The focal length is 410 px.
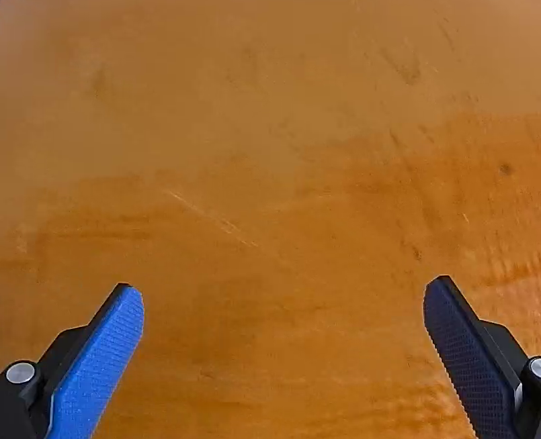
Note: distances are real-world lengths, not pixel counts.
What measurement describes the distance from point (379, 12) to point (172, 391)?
0.234m

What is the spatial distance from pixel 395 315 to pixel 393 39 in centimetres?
15.6

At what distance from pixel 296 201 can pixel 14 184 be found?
171 mm

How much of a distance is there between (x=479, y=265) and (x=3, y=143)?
0.290m

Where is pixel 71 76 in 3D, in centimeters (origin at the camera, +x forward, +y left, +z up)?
(25.7, 14.3, 9.9)

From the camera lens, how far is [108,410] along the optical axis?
14.3 centimetres

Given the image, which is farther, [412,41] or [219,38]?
[219,38]

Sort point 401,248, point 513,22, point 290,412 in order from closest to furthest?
point 290,412 → point 401,248 → point 513,22

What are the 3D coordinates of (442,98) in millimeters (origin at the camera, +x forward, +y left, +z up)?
(184, -85, 58)

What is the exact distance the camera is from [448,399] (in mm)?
124

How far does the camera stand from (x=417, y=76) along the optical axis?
0.194 meters

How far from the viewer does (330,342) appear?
0.143 m

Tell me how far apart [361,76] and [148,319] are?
0.155 m

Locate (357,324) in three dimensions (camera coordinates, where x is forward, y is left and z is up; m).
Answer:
(0.144, -0.031, -0.038)

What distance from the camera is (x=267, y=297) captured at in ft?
0.510

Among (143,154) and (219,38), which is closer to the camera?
(143,154)

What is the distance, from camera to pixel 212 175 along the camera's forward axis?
0.188 meters

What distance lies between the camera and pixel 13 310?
6.82 inches

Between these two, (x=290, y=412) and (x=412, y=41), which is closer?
(x=290, y=412)

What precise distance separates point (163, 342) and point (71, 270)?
6.1cm

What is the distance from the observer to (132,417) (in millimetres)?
141

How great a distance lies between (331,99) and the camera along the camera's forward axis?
0.646 feet

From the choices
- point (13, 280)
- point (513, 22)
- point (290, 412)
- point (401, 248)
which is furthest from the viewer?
point (513, 22)
